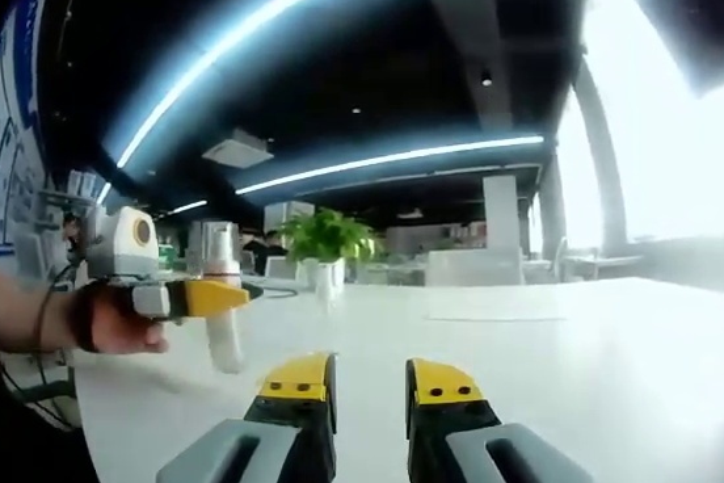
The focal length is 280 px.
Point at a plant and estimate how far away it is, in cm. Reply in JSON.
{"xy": [325, 236], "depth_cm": 95.4}
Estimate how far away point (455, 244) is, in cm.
502.9
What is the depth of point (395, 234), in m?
5.365
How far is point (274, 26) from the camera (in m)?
1.850
